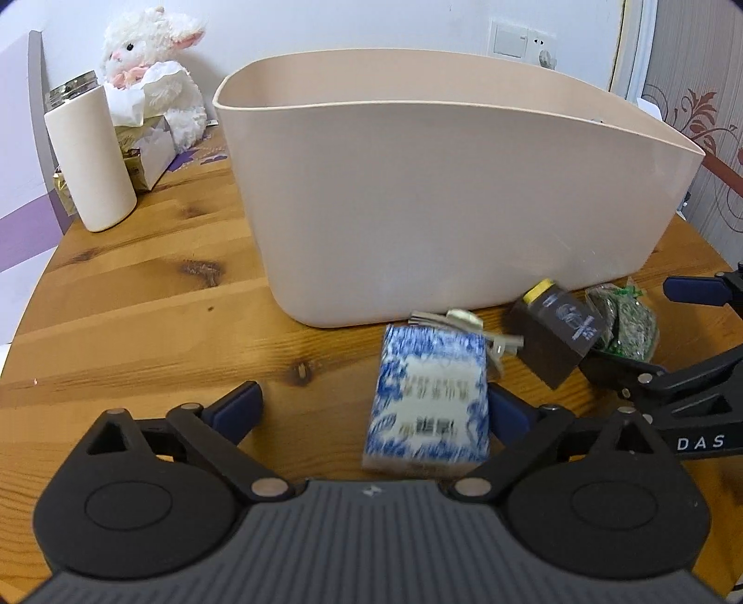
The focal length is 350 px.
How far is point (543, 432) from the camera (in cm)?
7.9
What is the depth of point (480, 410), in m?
0.13
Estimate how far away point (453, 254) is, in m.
0.15
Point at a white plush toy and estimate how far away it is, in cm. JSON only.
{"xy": [145, 84], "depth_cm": 28.5}
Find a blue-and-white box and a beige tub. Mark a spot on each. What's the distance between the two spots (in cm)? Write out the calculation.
Blue-and-white box: pixel (429, 410), depth ≈ 13.0 cm
Beige tub: pixel (400, 181), depth ≈ 11.2 cm
Gap in the image plane ≈ 8.4 cm
Depth gap = 13.0 − 11.2 = 1.8 cm
Distance = √(gap in the image plane² + depth gap²) = √(8.4² + 1.8²) = 8.6 cm
